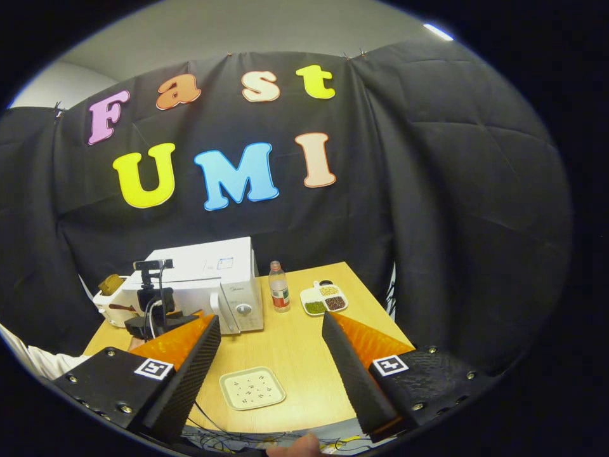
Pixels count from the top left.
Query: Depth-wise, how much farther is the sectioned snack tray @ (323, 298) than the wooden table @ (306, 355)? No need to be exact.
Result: Approx. 222 mm.
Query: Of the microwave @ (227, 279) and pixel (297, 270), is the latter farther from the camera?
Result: Yes.
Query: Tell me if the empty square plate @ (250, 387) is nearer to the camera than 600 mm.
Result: Yes.
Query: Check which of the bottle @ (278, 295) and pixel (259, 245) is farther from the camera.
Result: Pixel (259, 245).
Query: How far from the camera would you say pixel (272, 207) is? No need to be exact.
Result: Approx. 918 mm.
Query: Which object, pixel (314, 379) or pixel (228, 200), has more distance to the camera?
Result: Pixel (228, 200).
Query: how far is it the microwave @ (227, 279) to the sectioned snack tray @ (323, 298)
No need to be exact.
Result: Approx. 371 mm.
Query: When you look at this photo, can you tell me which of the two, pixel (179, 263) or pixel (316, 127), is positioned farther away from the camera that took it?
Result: Pixel (316, 127).
